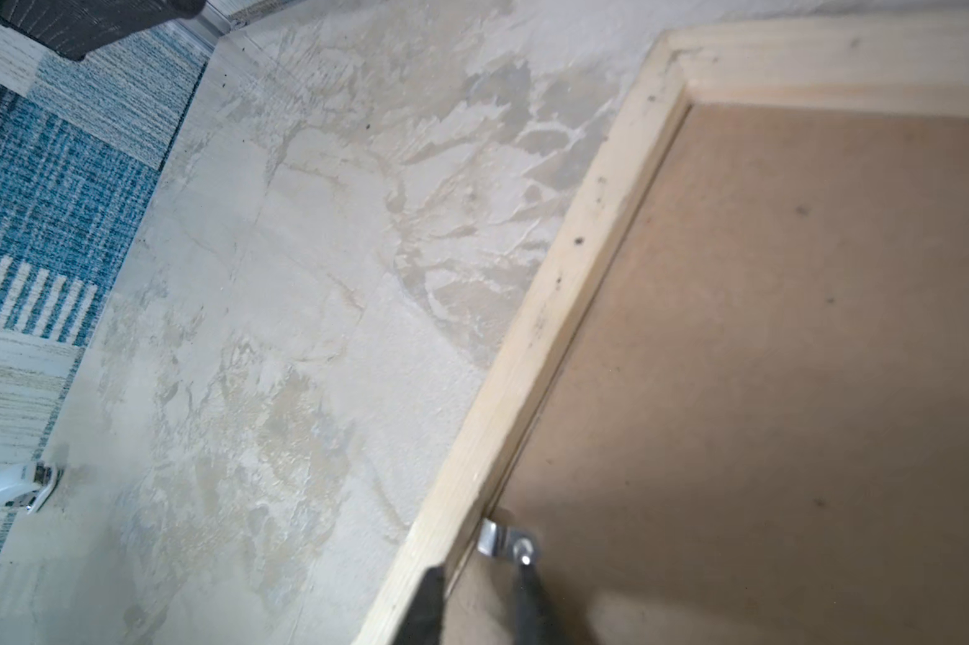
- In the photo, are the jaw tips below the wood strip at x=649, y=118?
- yes
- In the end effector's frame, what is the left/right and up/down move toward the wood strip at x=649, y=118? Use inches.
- right 1.8 inches, up 3.6 inches
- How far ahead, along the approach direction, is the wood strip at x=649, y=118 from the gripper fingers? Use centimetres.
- 6.0 centimetres
